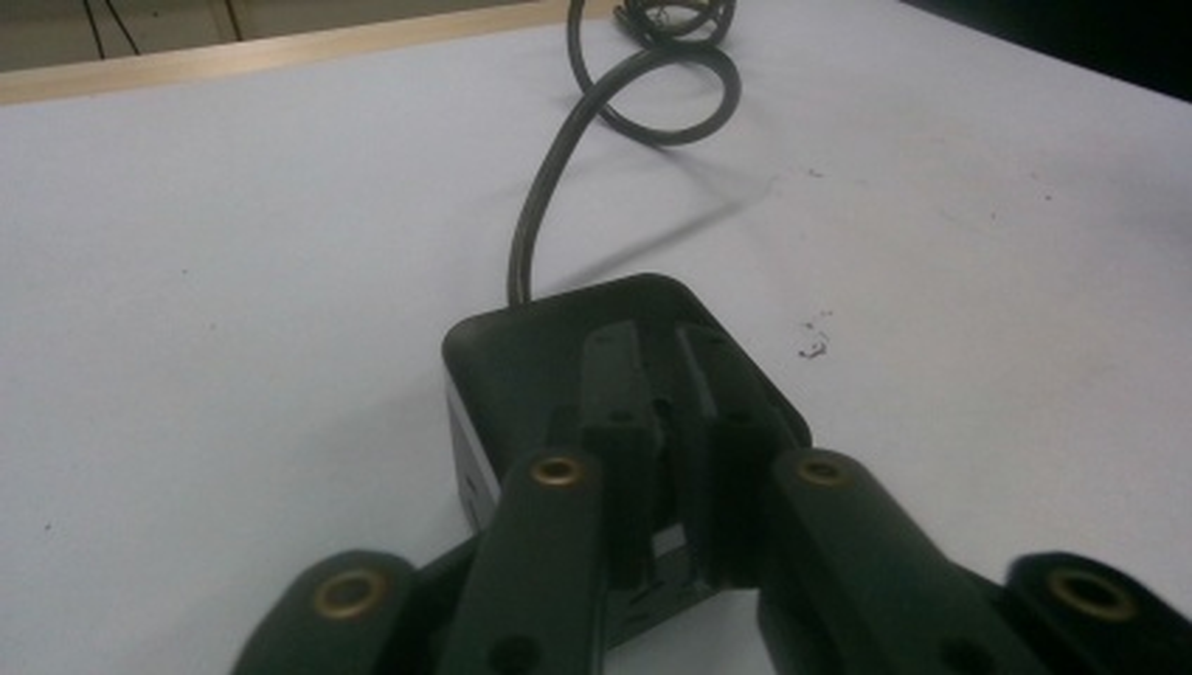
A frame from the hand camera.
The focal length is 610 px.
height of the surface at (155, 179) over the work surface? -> roughly 0.0 centimeters
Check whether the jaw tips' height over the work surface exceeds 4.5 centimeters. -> yes
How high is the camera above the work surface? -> roughly 15.2 centimeters
